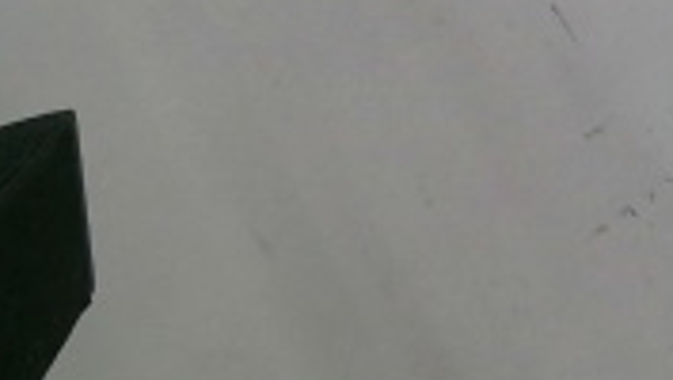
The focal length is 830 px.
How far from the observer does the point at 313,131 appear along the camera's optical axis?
26.7 cm

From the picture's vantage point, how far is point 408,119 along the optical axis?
26.8cm

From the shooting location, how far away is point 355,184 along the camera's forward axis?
0.264m

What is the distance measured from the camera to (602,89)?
27.1 centimetres

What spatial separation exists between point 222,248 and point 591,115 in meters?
0.126

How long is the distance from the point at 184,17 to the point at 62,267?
19.8cm

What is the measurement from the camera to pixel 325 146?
10.49 inches

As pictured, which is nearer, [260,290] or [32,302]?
[32,302]

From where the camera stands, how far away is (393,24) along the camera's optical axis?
27.6 cm

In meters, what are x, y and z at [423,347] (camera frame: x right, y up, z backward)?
(0.027, -0.047, -0.253)

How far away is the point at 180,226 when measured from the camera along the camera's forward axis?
261 mm

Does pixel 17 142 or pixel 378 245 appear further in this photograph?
pixel 378 245

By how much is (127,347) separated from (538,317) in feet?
0.405

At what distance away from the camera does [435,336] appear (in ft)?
0.832

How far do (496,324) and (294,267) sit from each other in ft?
0.208

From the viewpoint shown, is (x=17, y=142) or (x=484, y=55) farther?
(x=484, y=55)

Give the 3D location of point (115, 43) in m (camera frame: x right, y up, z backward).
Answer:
(-0.073, 0.049, -0.274)

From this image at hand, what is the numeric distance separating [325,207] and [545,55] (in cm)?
9.0

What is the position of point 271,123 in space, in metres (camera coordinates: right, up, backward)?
(-0.021, 0.022, -0.268)

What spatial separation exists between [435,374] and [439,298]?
0.022 meters

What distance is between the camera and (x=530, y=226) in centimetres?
26.1
